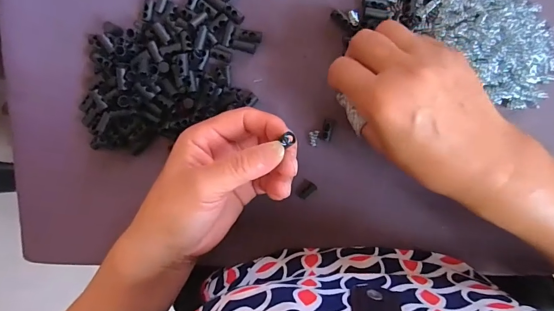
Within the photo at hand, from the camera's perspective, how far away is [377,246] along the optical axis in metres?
0.301

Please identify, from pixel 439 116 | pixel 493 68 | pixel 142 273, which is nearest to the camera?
pixel 439 116

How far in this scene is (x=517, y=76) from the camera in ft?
0.900

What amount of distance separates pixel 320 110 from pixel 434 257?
0.156 m

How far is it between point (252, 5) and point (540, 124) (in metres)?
0.256

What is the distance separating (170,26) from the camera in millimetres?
298

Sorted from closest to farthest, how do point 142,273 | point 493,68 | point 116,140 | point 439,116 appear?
point 439,116 → point 142,273 → point 493,68 → point 116,140

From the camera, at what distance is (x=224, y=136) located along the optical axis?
9.79 inches

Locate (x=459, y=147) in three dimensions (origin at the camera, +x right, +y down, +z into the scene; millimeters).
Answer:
(107, -5, 207)

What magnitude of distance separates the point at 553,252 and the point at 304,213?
176 mm

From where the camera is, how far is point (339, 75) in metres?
0.237

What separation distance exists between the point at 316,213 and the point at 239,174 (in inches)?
4.42

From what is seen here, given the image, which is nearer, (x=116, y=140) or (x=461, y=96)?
(x=461, y=96)

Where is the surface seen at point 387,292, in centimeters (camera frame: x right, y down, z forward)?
(7.1, 8.9, 23.0)

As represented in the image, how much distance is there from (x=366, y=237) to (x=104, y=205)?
26.8 cm

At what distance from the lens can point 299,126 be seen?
0.306 metres

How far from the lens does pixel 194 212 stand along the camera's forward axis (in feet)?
0.735

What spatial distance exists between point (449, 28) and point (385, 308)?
209 mm

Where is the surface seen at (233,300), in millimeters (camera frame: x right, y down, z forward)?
(-27, 89, 219)

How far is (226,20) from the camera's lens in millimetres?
298

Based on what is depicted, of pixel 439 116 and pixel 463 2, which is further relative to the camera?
pixel 463 2

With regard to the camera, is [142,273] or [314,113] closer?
[142,273]

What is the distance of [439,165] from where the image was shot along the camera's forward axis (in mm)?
213
